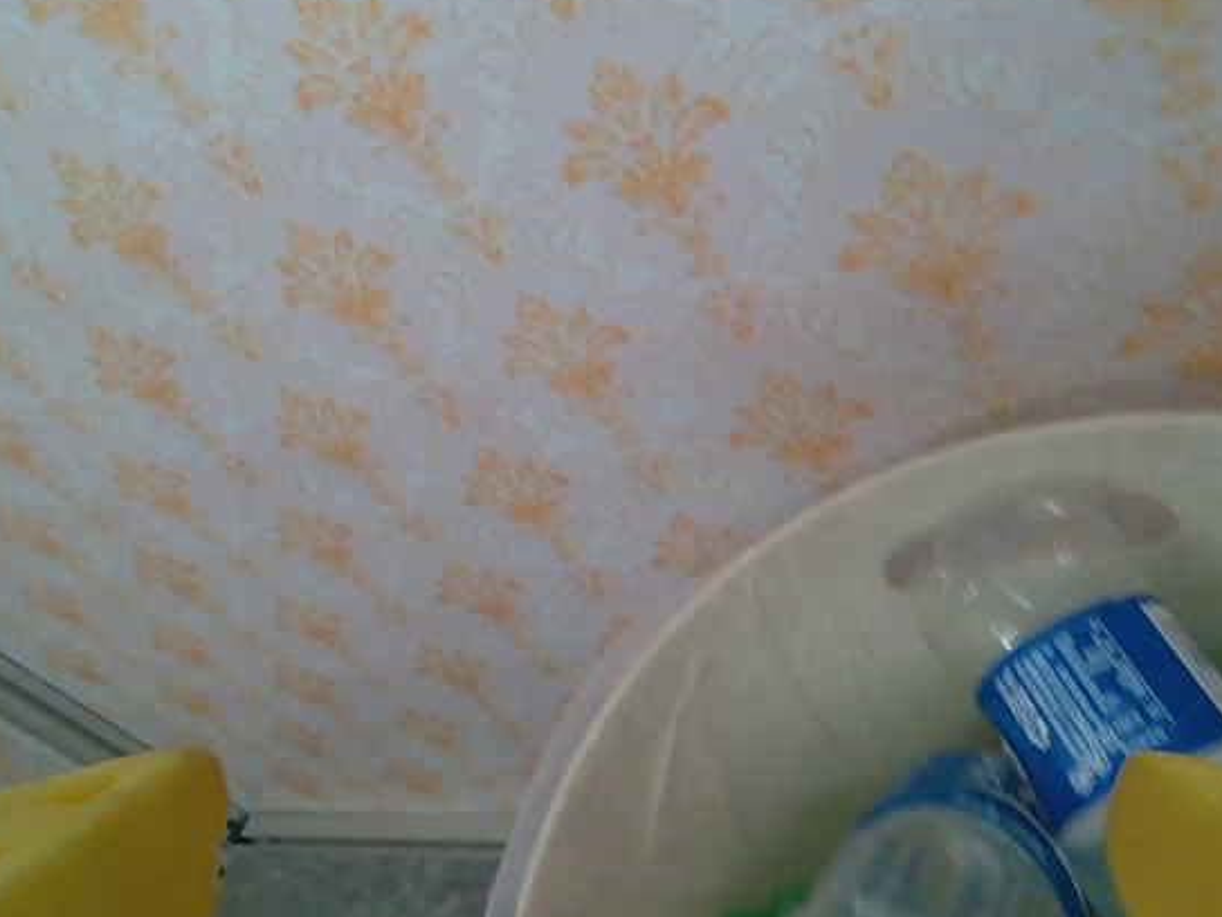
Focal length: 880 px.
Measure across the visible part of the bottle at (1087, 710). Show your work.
Actual span ≈ 5.3 cm
Edge pixels: (1014, 756), (1194, 645)
Apparent span = √((1194 - 1014)² + (756 - 645)²) = 211 px
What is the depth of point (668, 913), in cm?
27.0
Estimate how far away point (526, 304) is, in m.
0.329
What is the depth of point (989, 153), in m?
0.250
